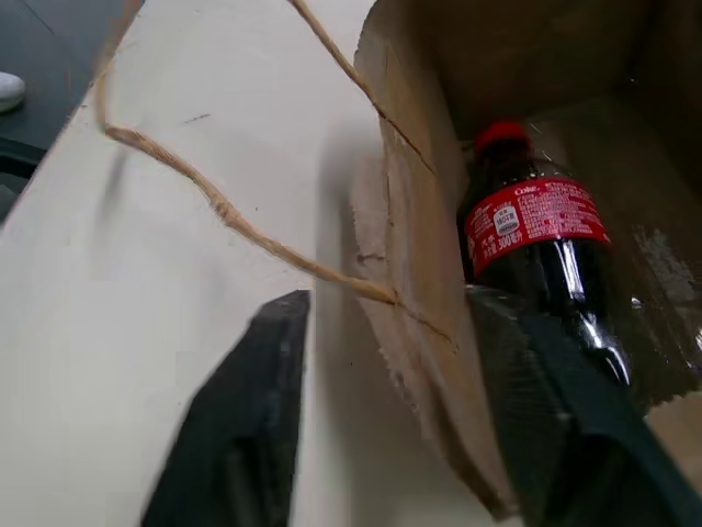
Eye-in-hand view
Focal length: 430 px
### Can you see a cola bottle?
Yes

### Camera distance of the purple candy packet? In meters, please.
Not found

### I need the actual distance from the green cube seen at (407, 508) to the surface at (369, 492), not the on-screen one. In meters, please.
Not in this picture

### How far is the surface at (263, 332) from me, looking through this camera? In meters, please.
Approx. 0.078 m

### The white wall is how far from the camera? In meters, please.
No white wall visible

